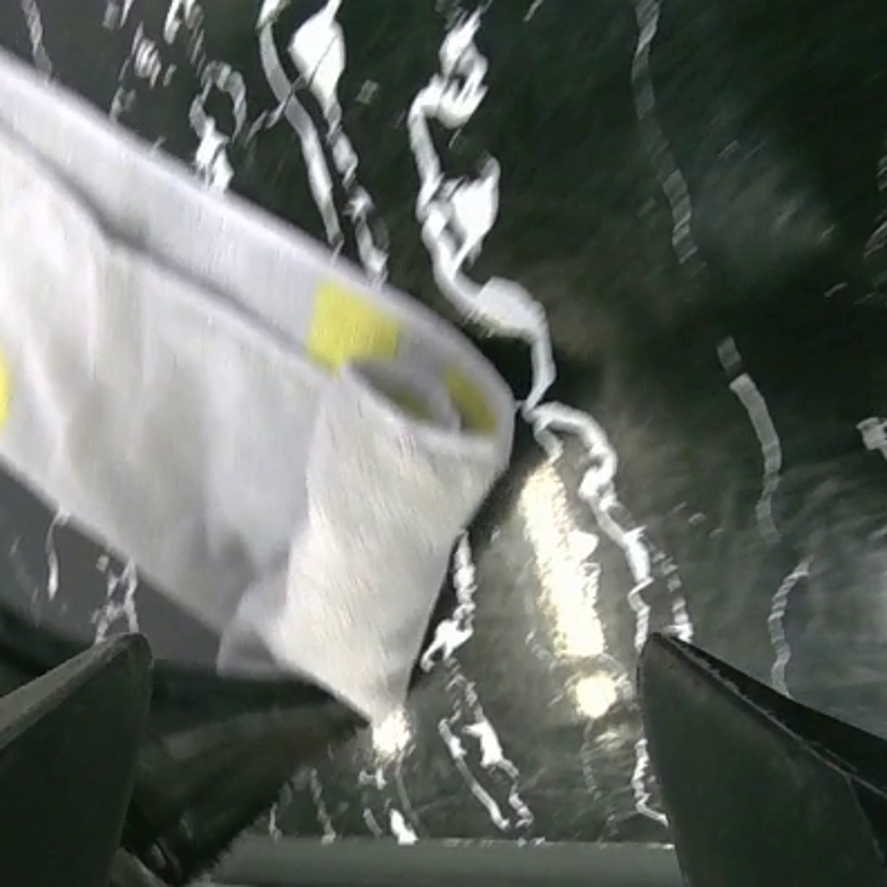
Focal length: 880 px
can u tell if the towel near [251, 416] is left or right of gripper For the towel, it's left.
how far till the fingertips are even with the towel About 5.3 inches.
